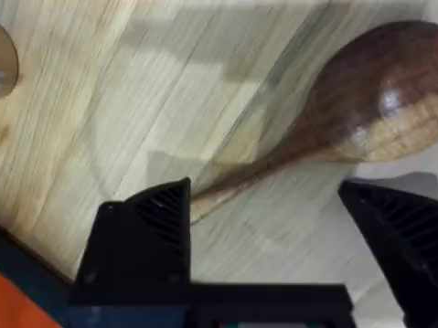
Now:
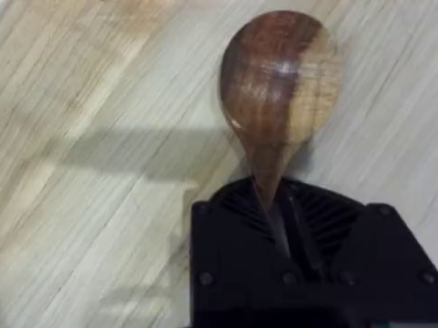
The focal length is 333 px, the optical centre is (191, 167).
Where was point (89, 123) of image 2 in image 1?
[118, 41]
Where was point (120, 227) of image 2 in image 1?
[157, 138]
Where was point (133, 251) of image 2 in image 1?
[171, 160]
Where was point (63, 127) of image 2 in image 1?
[96, 47]
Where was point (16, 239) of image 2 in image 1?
[74, 152]
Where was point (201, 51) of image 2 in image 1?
out of view
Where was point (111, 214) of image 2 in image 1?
[148, 127]
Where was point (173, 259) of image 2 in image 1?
[206, 166]
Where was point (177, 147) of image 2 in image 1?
[204, 58]
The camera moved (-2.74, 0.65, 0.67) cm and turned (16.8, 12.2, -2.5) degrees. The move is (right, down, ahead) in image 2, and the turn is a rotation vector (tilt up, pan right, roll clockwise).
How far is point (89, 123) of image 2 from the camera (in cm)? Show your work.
Match in image 1: (118, 41)
Lens distortion: small
Without the rotation = (118, 41) rotated by (-16.8, -12.2, 2.5) degrees = (50, 135)
Parallax in x = 50 − 89 = -39 px
Pixels from centre = 50 − 191 = -141 px
Depth = (focal length × move right − pixels from centre × move ahead) / parallax = (333 × (-2.74) − (-141) × 0.67) / (-39) = (-912.42 − (-94.47)) / (-39) = -817.95 / (-39) = 21.0 cm
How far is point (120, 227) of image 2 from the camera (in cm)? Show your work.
Match in image 1: (157, 138)
Lens distortion: small
Without the rotation = (157, 138) rotated by (-16.8, -12.2, 2.5) degrees = (80, 235)
Parallax in x = 80 − 120 = -40 px
Pixels from centre = 80 − 191 = -111 px
Depth = (focal length × move right − pixels from centre × move ahead) / parallax = (333 × (-2.74) − (-111) × 0.67) / (-40) = (-912.42 − (-74.37)) / (-40) = -838.05 / (-40) = 21.0 cm
